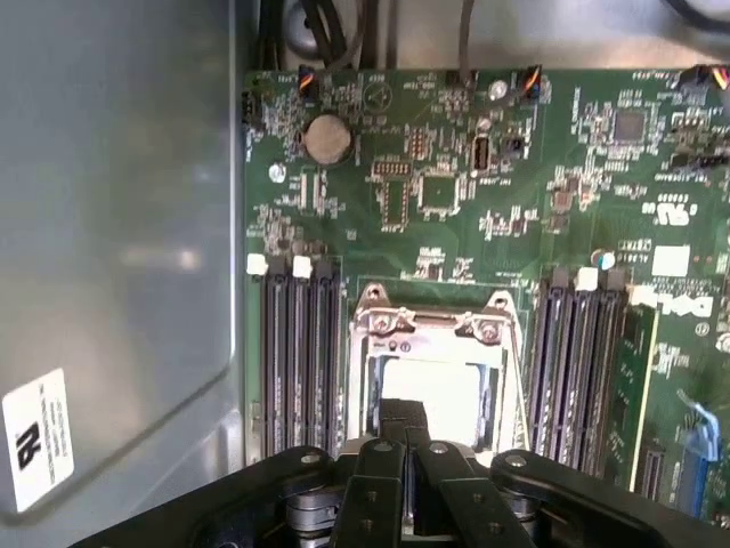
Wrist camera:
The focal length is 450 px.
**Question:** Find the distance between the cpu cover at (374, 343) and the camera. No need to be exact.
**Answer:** 20 cm.

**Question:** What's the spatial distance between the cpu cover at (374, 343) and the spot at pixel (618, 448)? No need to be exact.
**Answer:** 11 cm.

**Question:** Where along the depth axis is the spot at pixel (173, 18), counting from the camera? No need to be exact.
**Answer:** 15 cm.

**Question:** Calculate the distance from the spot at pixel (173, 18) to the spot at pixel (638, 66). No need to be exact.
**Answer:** 18 cm.

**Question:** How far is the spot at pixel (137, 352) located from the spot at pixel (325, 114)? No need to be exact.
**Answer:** 12 cm.

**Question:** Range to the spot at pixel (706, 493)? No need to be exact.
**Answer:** 19 cm.

